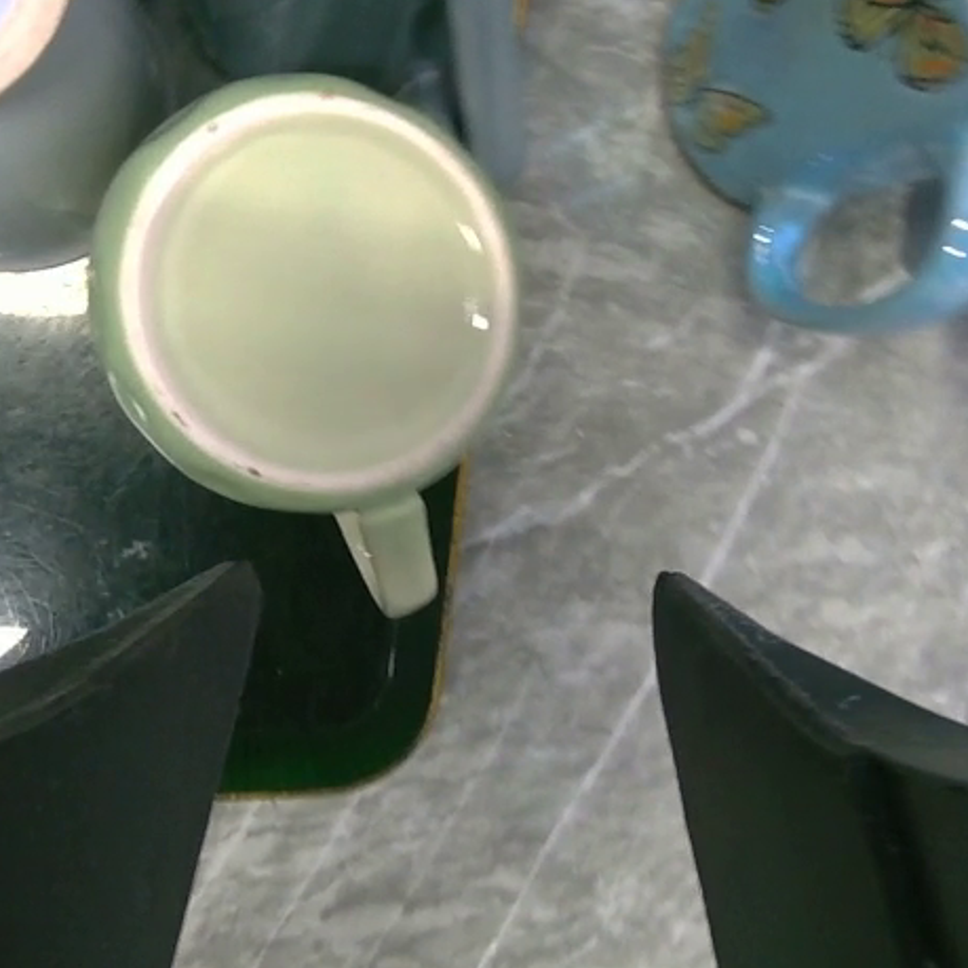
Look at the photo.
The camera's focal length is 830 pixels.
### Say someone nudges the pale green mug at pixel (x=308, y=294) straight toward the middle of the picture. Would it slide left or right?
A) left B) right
B

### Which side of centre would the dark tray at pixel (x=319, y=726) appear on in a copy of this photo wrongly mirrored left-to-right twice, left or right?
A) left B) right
A

